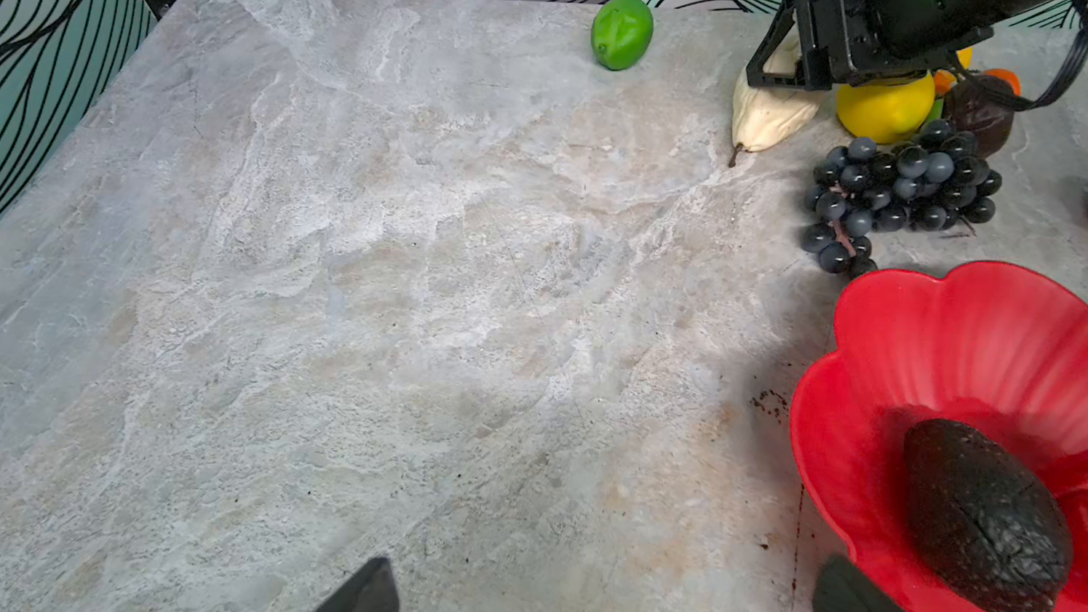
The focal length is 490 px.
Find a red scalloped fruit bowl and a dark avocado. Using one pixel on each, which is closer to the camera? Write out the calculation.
Red scalloped fruit bowl: pixel (991, 350), depth ≈ 28.9 cm
Dark avocado: pixel (987, 523), depth ≈ 20.5 cm
Depths: 20.5 < 28.9
Closer: dark avocado
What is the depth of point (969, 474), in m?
0.218
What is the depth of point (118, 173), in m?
0.344
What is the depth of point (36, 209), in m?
0.322
